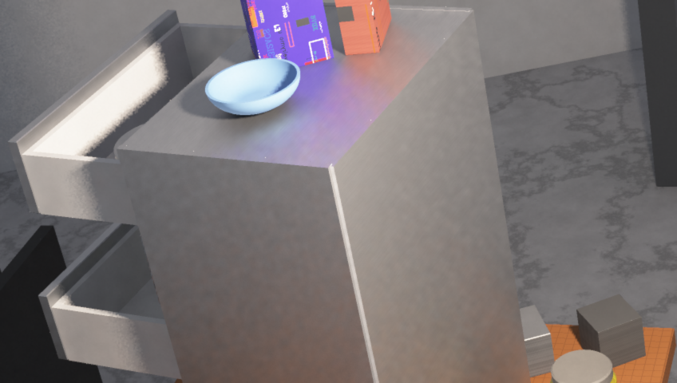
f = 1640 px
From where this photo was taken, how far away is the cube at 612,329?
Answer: 6.4 feet
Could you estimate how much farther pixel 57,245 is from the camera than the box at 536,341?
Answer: 1.0 feet
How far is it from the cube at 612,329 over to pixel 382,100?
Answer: 1.7 feet
